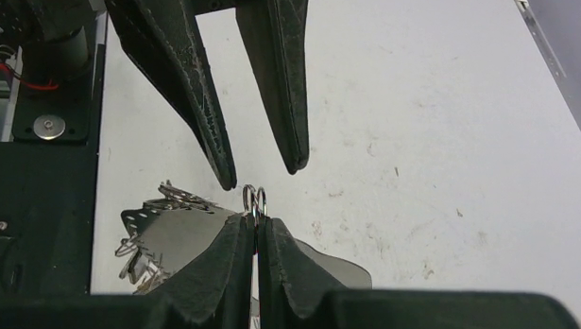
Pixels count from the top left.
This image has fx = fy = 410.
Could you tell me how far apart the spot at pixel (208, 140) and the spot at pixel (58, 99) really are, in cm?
About 36.6 centimetres.

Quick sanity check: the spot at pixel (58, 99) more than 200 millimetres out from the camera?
Yes.

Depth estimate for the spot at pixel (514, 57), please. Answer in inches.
About 28.2 inches.

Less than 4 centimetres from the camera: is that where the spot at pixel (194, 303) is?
No.

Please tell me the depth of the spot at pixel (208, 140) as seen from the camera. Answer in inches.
About 4.9 inches.

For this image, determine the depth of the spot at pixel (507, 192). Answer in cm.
About 56.1 centimetres.

